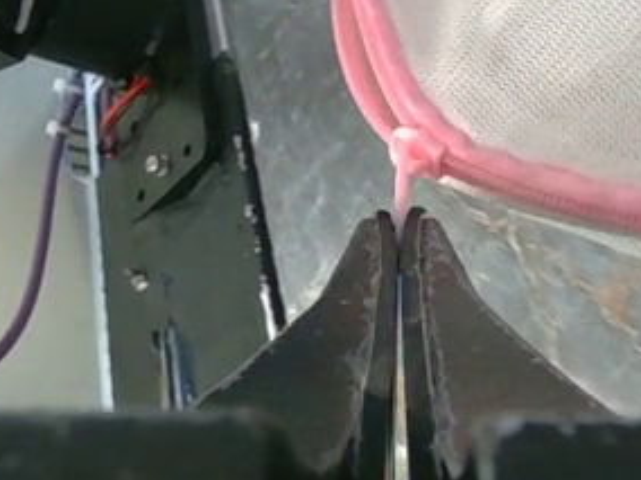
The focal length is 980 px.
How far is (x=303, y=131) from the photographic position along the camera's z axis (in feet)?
1.290

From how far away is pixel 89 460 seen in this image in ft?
0.115

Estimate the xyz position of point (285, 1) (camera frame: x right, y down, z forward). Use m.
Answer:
(-0.015, -0.104, 0.420)

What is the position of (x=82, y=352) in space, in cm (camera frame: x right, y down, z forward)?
(-11.5, 5.3, 49.9)

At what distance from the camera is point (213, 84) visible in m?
0.450

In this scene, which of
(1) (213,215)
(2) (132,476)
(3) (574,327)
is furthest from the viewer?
(1) (213,215)

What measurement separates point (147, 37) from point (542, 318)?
0.268m

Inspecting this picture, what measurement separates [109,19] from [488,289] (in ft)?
0.809

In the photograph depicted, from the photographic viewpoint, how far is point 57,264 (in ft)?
1.778

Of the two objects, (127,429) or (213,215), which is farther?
(213,215)

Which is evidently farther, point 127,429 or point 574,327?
point 574,327

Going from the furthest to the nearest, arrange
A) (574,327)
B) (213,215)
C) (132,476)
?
(213,215), (574,327), (132,476)

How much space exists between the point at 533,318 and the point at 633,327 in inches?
1.36

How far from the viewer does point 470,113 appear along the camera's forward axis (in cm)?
15.5

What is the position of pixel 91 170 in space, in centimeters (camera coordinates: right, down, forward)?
(-12.1, -3.9, 53.4)

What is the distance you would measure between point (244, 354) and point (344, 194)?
7.8 centimetres

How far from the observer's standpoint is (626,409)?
25.8 centimetres

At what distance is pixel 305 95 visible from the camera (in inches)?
15.59

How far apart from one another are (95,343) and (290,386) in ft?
1.374

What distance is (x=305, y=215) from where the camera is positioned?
15.05 inches

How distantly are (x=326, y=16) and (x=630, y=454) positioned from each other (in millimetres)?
375

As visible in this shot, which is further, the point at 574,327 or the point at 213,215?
the point at 213,215

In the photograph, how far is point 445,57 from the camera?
0.160m
